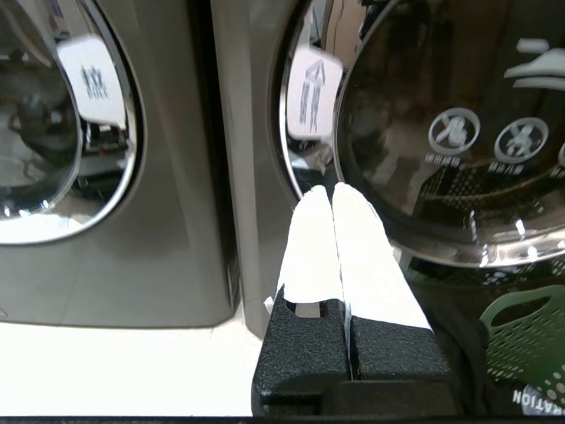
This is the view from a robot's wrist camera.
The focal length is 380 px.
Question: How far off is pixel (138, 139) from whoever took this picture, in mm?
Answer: 488 mm

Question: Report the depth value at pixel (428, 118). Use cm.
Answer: 40.7 cm

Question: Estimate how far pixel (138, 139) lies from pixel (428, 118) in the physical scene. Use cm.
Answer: 34.8 cm

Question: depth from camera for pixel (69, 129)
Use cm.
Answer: 48.1 cm

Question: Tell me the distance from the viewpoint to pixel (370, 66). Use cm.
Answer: 37.2 cm

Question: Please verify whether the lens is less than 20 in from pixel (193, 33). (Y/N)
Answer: Y

